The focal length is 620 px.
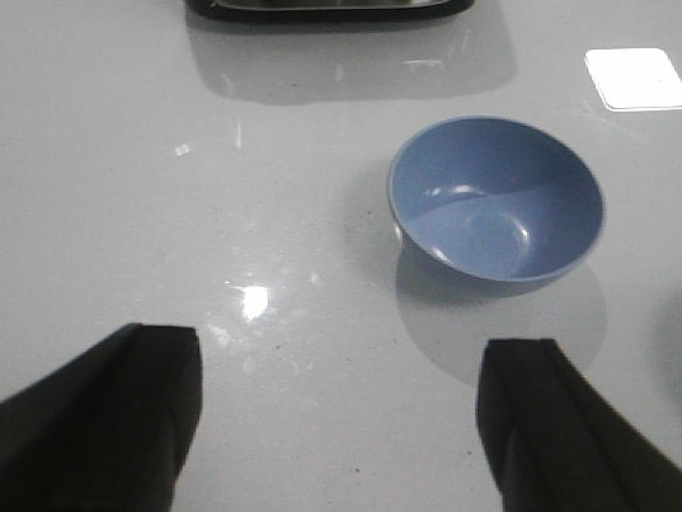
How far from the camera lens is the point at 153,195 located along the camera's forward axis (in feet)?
1.468

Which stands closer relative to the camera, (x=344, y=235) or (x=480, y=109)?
(x=344, y=235)

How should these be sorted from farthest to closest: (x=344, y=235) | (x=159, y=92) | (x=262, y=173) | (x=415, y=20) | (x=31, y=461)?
(x=415, y=20)
(x=159, y=92)
(x=262, y=173)
(x=344, y=235)
(x=31, y=461)

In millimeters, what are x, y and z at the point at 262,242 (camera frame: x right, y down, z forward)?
(-54, -10, 427)

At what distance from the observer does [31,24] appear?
21.80 inches

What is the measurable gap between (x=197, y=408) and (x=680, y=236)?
1.387ft

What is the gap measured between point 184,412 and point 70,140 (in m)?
0.427

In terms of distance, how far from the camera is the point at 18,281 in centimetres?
40.4

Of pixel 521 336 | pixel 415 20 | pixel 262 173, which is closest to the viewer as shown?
pixel 521 336

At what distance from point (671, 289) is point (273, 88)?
0.335m

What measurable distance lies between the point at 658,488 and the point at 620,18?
0.616 meters

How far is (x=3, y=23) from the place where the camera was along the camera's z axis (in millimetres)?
554

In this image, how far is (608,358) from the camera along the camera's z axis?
1.264ft

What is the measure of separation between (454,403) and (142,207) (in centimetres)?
24.9

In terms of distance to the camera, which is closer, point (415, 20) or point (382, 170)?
point (382, 170)

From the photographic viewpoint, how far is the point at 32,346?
379 mm

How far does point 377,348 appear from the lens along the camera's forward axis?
1.262ft

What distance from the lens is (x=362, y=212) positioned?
1.460 ft

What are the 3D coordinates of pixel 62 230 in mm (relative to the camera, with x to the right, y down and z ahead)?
(-189, -17, 428)

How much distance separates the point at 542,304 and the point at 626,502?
34.7 cm

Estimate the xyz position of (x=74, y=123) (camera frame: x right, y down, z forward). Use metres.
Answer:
(-0.207, -0.103, 0.485)

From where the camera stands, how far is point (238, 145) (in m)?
0.478
